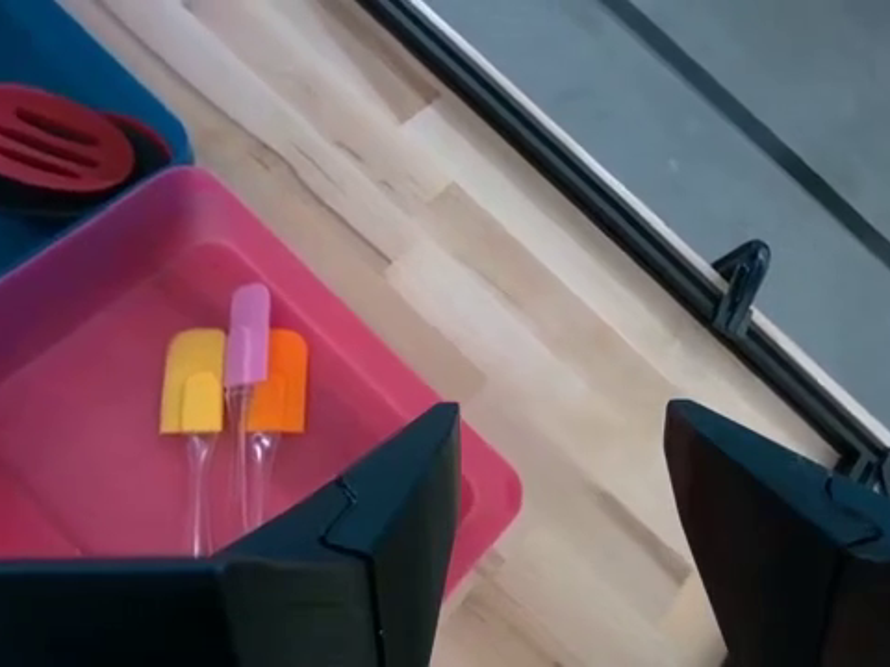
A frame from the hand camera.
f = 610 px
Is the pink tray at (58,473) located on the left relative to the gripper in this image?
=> Yes
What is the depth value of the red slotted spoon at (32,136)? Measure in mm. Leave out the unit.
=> 328
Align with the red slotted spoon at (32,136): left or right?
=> left
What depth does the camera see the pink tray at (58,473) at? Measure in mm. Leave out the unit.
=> 316
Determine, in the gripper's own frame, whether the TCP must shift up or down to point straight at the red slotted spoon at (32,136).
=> up
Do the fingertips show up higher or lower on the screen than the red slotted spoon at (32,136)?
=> Lower
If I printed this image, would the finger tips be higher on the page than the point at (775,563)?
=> Yes
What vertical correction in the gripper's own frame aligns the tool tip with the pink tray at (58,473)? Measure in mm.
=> 127 down
